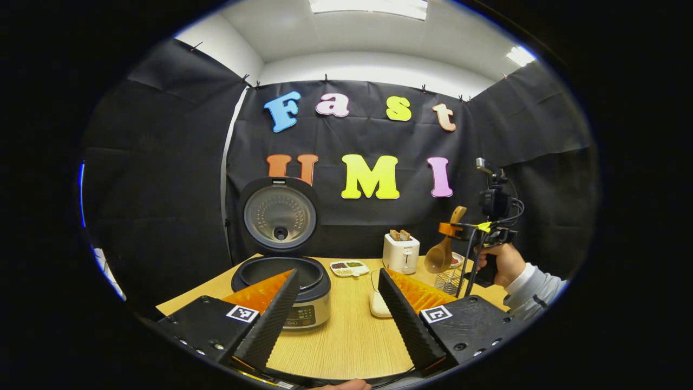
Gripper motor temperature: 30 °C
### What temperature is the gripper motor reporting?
The gripper motor is reporting 30 °C.

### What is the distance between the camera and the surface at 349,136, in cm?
Depth: 96.5 cm.

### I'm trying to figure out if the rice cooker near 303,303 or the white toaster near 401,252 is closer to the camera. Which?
The nearer one is the rice cooker.

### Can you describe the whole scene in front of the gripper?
A wooden table holds an open rice cooker, a toaster with bread in it, a small divided dish and a few other items. Dark fabric covers the walls behind it, with colourful letters spelling "Fast UMI". On the right, a person's hand holds a device near a wooden utensil.

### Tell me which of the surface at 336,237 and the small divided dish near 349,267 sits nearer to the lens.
Closer: the small divided dish near 349,267

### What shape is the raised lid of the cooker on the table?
The raised lid is round.

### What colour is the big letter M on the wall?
Yellow.

